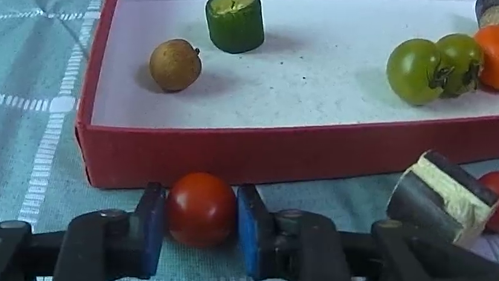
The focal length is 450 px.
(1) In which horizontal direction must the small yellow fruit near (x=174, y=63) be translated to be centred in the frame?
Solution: right
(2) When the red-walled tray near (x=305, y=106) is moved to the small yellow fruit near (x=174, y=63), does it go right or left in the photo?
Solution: left
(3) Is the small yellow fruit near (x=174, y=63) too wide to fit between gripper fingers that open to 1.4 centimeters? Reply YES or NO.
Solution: YES.
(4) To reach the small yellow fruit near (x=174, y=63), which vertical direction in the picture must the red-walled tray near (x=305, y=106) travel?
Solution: up
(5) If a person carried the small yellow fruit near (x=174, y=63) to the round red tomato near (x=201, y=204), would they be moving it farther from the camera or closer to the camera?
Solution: closer
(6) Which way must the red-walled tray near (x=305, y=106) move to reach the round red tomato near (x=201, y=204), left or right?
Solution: left
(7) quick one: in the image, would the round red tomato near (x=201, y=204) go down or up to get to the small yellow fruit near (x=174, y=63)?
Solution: up
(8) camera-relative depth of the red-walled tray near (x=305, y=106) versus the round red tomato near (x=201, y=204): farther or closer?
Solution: farther
